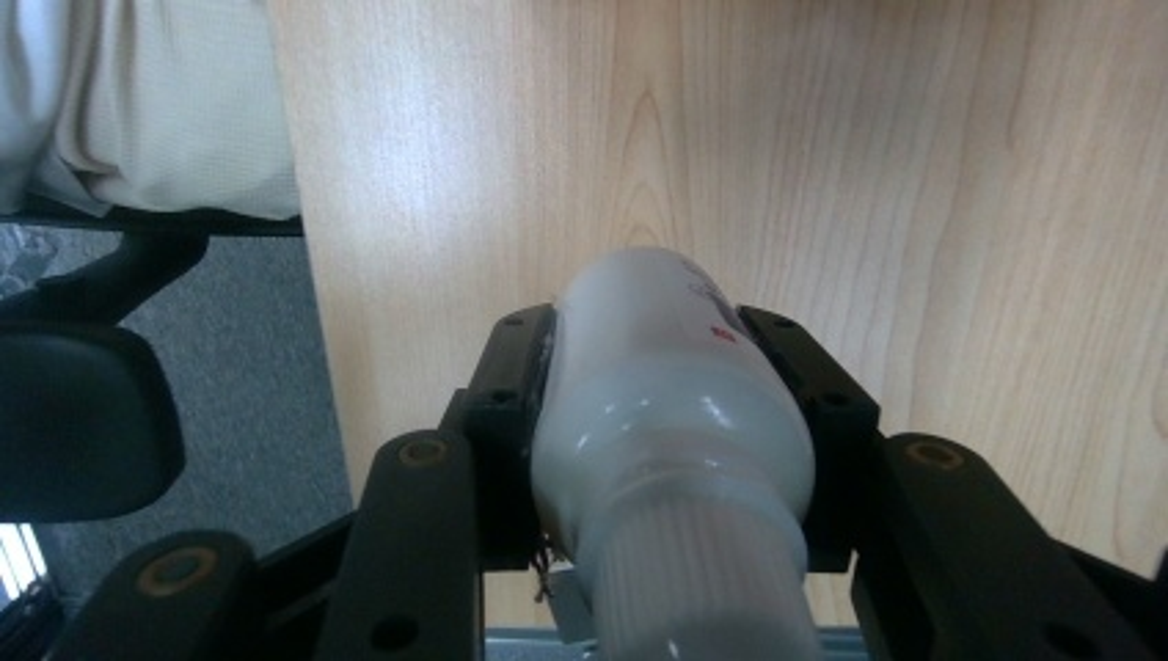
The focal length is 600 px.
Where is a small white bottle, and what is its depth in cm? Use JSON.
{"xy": [676, 461], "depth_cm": 6.4}
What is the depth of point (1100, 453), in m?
0.258
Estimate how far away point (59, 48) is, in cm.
22.4
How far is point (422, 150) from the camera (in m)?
0.214
